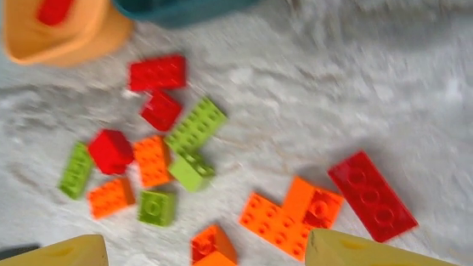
Imagine wiping the image blank with a sideways stroke beginning at the right border. Does the orange tub at x=94, y=30 vanish ahead of the centre point? no
Suppose I mirror this picture across its horizontal axis. Would the orange tub at x=94, y=30 then appear on the right or left? left
Suppose each object is pasted where the other one was. Is the green brick at x=77, y=170 now to the right or left of the small orange plastic brick at x=213, y=251? right
